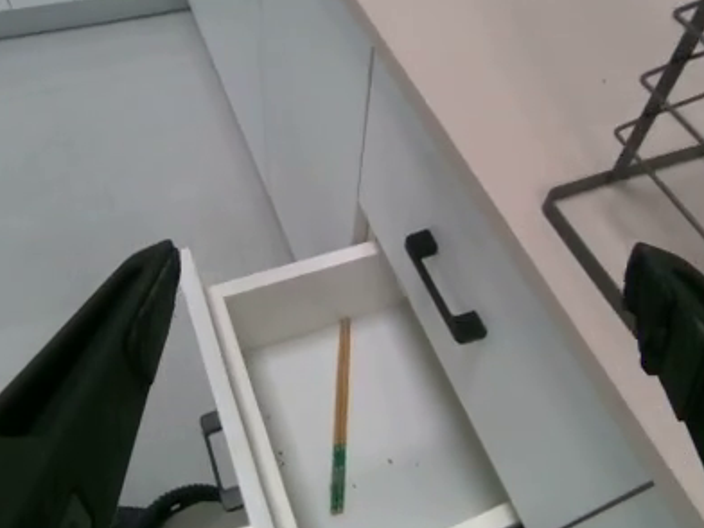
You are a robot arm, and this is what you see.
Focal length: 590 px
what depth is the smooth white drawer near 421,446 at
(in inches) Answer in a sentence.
The range from the camera to the smooth white drawer near 421,446 is 26.3 inches.

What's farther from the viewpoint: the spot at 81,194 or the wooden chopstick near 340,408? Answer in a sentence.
Measured from the camera, the farther of the spot at 81,194 and the wooden chopstick near 340,408 is the spot at 81,194.

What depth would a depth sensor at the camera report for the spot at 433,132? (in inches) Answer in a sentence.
The picture puts the spot at 433,132 at a depth of 14.9 inches.

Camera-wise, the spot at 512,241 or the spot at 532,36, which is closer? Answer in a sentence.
The spot at 512,241 and the spot at 532,36 differ in depth, and the closer of them is the spot at 512,241.

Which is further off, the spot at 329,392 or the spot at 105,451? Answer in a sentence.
In this photo, of the spot at 329,392 and the spot at 105,451, the more distant one is the spot at 329,392.

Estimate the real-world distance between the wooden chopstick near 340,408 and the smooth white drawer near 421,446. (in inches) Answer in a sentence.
The distance separating the wooden chopstick near 340,408 and the smooth white drawer near 421,446 is roughly 4.1 inches.

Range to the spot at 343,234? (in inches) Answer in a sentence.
The spot at 343,234 appears at a camera distance of 28.9 inches.

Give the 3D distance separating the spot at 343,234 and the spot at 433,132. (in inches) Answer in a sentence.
The distance separating the spot at 343,234 and the spot at 433,132 is roughly 14.3 inches.

